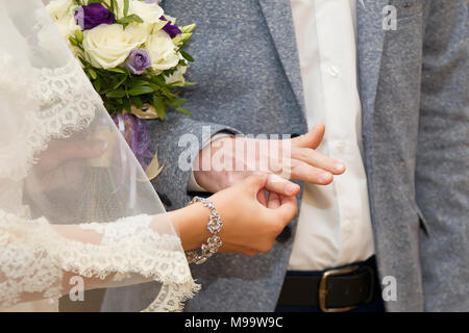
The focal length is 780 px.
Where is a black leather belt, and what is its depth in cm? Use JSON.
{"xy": [331, 287], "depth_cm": 91.4}
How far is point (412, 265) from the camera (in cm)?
95.8
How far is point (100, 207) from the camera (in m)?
0.681
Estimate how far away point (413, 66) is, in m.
0.925
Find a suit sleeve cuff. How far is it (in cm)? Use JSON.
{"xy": [192, 177], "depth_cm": 84.8}
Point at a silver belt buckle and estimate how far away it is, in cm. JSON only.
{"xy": [325, 288], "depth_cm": 91.3}
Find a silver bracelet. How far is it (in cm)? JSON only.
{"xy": [210, 240], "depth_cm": 77.9}
